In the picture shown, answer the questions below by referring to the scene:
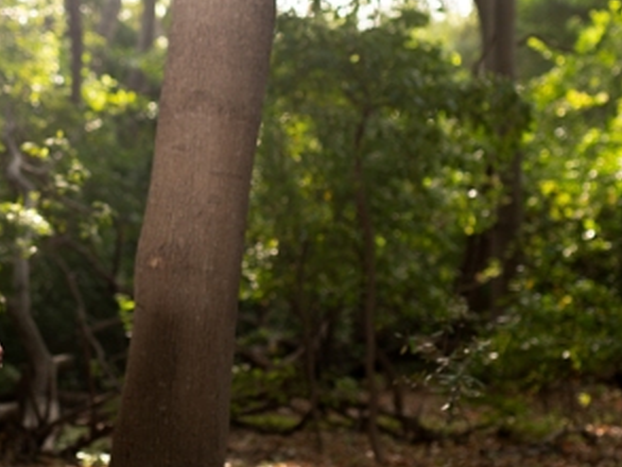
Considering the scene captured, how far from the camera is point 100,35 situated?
23.9 m

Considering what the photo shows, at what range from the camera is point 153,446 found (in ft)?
22.8

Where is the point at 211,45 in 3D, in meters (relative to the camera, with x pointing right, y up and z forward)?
(-0.48, 0.90, 7.05)

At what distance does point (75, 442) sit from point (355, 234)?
340 cm

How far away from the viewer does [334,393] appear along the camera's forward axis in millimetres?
16272

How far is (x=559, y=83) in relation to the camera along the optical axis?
2331 centimetres

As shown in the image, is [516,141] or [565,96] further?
[565,96]

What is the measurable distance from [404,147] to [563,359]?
2724 millimetres

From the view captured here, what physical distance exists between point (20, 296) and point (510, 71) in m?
7.54

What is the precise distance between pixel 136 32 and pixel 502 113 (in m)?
13.9

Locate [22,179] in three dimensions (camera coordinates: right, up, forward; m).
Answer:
(-2.78, 0.52, 14.03)

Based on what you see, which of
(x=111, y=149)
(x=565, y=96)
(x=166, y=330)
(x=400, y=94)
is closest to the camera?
(x=166, y=330)

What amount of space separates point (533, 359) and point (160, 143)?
7.58 meters

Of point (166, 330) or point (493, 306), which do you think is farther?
point (493, 306)

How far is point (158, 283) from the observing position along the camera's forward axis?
6996mm

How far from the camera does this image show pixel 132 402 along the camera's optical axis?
6993mm

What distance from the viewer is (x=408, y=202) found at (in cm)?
1403

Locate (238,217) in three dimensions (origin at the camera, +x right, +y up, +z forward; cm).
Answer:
(-35, 8, 710)

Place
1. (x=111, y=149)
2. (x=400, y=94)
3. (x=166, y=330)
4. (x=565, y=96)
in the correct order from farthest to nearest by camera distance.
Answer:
(x=565, y=96) → (x=111, y=149) → (x=400, y=94) → (x=166, y=330)

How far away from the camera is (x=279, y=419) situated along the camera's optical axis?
16587 millimetres

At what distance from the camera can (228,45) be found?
7048 millimetres

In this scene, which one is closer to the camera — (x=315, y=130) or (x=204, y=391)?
(x=204, y=391)

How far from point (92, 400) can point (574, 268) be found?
6213 millimetres
